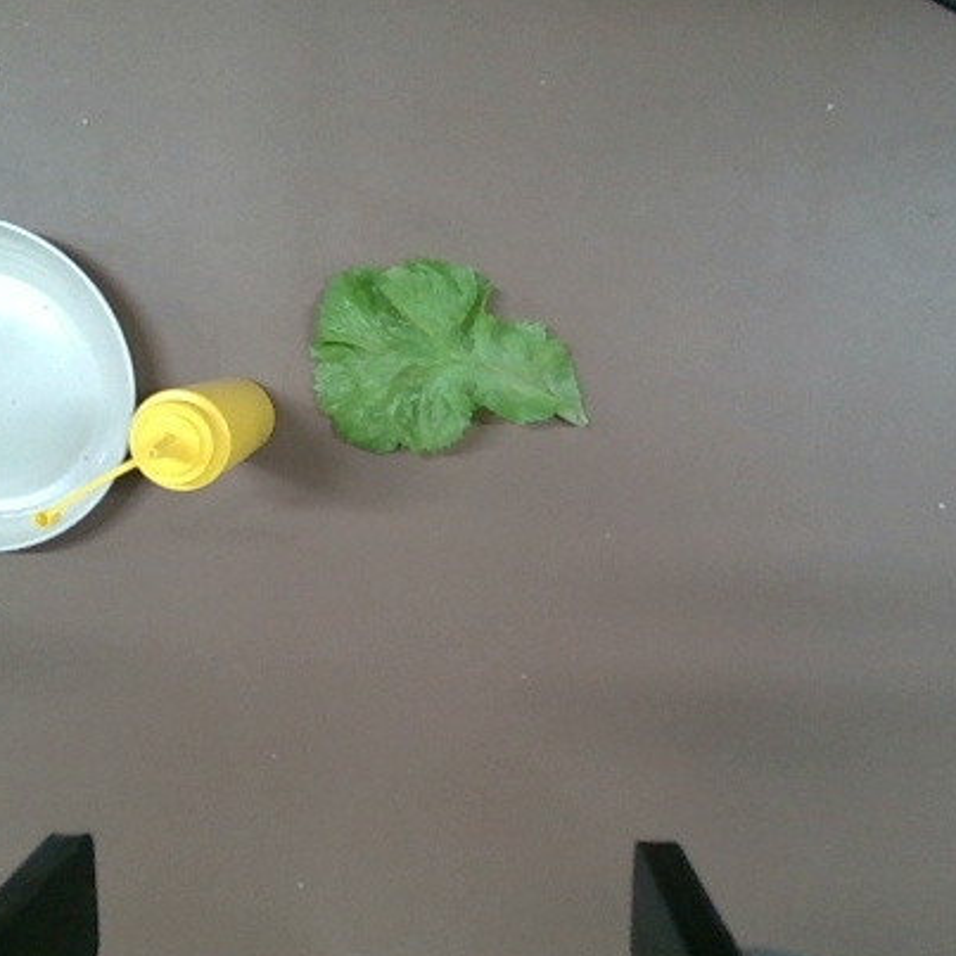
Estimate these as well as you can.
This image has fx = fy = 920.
Prompt: Is the green lettuce leaf too wide to fit in the gripper, which opens to 10 in?
A: No
B: Yes
Response: A

Prompt: Along the horizontal axis of the image, is the green lettuce leaf left or right of the yellow squeeze bottle?
A: left
B: right
Response: B

